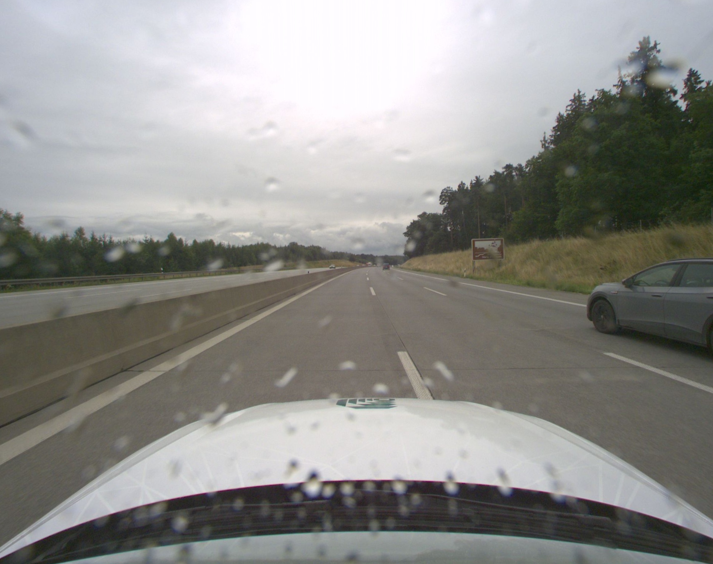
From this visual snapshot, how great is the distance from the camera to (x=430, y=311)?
37.7ft

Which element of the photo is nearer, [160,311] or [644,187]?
[160,311]

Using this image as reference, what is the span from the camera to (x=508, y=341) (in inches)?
274

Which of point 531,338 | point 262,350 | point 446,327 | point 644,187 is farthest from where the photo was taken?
point 644,187

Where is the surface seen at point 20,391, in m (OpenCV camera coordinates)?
(-3.44, 1.10, 3.79)

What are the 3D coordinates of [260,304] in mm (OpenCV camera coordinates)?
(-3341, 741, 12723)

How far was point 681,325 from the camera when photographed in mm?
5872

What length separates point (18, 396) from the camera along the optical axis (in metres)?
3.75

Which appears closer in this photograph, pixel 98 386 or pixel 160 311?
pixel 98 386

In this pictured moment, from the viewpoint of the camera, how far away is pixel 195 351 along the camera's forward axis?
6449 millimetres

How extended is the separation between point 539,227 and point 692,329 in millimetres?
58102

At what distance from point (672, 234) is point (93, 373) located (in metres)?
28.4

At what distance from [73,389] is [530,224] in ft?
213

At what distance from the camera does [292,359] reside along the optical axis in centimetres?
581

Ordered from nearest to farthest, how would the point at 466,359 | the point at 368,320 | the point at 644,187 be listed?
the point at 466,359 → the point at 368,320 → the point at 644,187

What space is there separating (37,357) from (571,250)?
113ft

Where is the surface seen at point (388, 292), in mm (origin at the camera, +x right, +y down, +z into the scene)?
(1706, 523, 19132)

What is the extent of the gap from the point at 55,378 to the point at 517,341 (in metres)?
7.12

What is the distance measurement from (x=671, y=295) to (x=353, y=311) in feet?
25.6

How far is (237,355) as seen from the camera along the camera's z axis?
615 centimetres

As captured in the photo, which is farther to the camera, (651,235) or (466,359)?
(651,235)

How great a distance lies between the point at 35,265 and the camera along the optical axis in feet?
197

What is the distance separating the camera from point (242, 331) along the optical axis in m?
8.18
